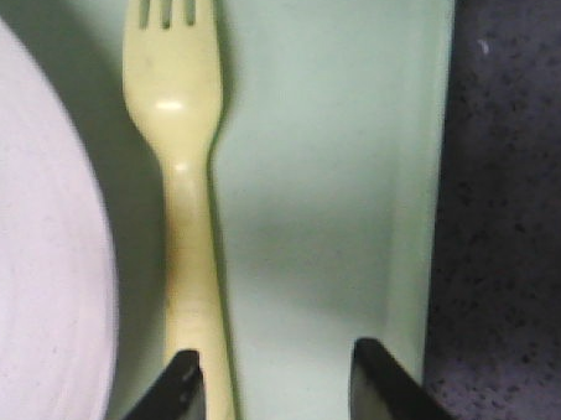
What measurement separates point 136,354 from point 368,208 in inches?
3.10

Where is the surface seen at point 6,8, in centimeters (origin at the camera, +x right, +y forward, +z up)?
(-7.6, 17.1, 5.6)

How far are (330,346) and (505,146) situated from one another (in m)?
0.07

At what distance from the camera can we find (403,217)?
0.533 ft

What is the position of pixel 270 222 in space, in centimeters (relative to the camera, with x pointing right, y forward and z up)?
(-0.3, 16.9, -0.3)

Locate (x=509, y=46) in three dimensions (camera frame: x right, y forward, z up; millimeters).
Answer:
(59, 161, 42)

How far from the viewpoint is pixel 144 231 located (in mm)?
172

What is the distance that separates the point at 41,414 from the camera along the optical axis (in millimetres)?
173

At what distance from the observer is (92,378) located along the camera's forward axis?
0.16 metres

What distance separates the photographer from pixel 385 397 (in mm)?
91

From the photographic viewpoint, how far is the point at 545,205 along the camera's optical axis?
16.3 centimetres

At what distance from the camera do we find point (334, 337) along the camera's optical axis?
0.556 feet

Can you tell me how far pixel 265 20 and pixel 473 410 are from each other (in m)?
0.12

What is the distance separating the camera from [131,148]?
170 millimetres

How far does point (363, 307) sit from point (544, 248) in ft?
0.17

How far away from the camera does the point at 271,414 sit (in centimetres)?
17.3

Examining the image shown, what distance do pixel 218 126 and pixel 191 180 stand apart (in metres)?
0.02

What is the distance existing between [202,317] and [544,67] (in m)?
0.11
